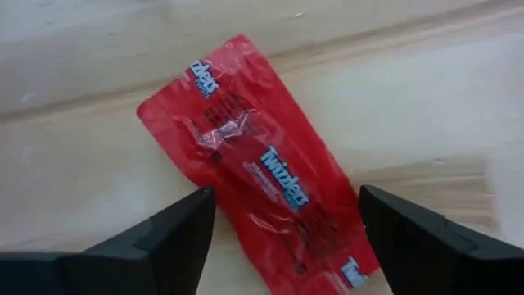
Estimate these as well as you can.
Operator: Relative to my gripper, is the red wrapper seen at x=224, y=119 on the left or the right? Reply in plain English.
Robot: Relative to the gripper, the red wrapper seen at x=224, y=119 is on the left.
